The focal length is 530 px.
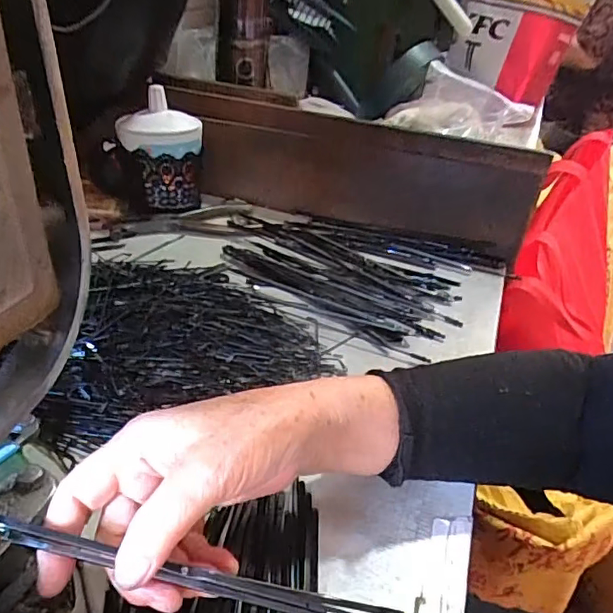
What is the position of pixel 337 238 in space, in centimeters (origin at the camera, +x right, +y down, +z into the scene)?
(3.3, -7.4, 59.7)

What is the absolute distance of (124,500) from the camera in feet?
0.77

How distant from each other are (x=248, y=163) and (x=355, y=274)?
0.22 metres

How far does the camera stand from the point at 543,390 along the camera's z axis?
1.033ft

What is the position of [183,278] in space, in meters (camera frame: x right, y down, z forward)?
(-0.114, -0.026, 0.487)

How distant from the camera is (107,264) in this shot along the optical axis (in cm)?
46.9

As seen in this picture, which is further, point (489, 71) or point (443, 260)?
point (489, 71)

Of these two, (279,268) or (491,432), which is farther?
(279,268)

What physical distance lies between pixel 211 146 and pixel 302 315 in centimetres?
28.4

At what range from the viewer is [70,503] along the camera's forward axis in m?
0.22

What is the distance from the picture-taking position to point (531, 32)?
3.572 feet

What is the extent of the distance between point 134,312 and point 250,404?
214 millimetres

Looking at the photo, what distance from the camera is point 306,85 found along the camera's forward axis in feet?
3.00

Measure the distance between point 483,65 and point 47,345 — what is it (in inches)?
45.99

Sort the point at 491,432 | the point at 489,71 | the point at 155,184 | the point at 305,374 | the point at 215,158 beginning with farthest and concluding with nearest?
the point at 489,71
the point at 215,158
the point at 155,184
the point at 305,374
the point at 491,432

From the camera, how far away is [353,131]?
60.4 centimetres

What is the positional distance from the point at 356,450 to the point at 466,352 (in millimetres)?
213

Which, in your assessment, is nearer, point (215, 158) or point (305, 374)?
point (305, 374)

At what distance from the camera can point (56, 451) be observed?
12.71 inches

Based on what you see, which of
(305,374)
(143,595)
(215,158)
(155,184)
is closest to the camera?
(143,595)

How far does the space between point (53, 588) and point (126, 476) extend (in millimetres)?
52

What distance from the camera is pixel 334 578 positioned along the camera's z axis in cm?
27.3

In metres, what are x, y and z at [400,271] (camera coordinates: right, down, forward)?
(0.095, -0.035, 0.551)
